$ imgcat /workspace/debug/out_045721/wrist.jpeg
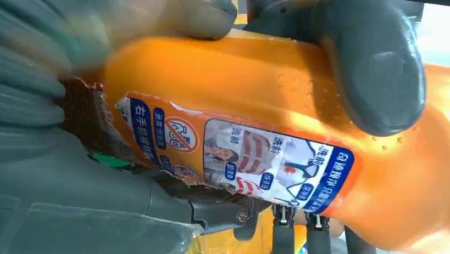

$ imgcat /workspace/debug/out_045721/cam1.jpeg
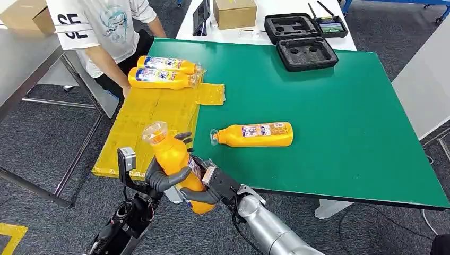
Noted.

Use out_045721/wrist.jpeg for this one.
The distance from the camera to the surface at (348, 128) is 7.9 cm.
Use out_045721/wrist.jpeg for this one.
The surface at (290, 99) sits 7.9 cm from the camera.
